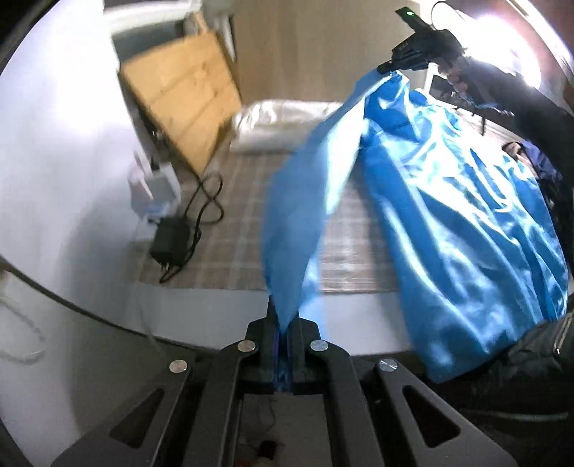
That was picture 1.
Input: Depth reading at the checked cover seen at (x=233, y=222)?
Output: ~32.2 centimetres.
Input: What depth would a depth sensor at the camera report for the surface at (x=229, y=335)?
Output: ~23.1 centimetres.
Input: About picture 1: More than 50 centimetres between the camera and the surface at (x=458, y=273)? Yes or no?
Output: No.
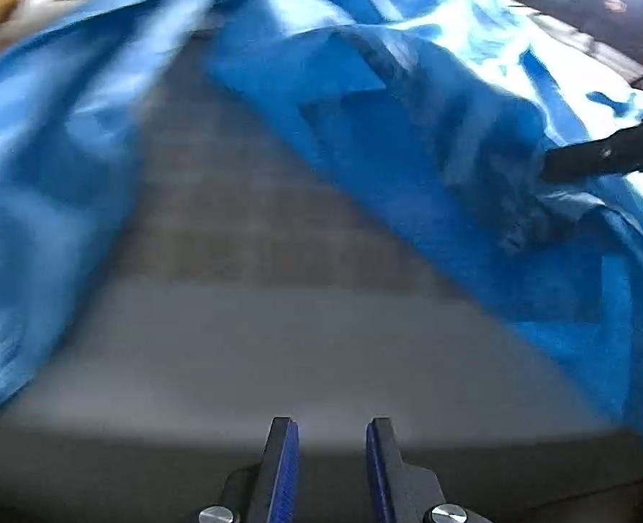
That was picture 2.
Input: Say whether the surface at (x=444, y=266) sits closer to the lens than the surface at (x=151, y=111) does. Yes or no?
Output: Yes.
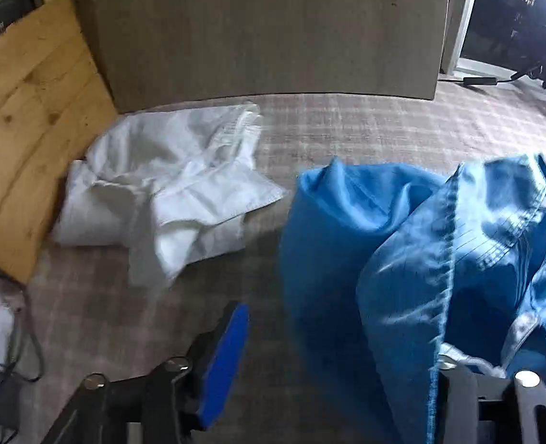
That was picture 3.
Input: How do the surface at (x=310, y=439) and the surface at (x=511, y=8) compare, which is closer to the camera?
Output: The surface at (x=310, y=439).
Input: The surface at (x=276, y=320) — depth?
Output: ~23.8 centimetres.
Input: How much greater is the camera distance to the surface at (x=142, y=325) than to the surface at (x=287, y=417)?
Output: ~5.8 centimetres.
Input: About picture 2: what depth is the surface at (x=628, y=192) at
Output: ~20.7 centimetres.
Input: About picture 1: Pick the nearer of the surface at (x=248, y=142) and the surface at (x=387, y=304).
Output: The surface at (x=387, y=304).
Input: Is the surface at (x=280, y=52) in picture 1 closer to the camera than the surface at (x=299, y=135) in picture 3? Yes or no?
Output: No.
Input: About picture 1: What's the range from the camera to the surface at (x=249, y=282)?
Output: ~26.4 centimetres.
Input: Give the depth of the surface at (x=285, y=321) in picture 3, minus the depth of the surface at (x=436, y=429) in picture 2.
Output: 3.9 centimetres.
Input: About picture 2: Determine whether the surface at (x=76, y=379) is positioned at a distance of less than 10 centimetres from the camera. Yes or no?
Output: No.
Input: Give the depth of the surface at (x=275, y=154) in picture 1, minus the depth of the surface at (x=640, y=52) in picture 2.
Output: -30.0 centimetres.
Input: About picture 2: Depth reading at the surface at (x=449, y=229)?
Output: ~26.3 centimetres.
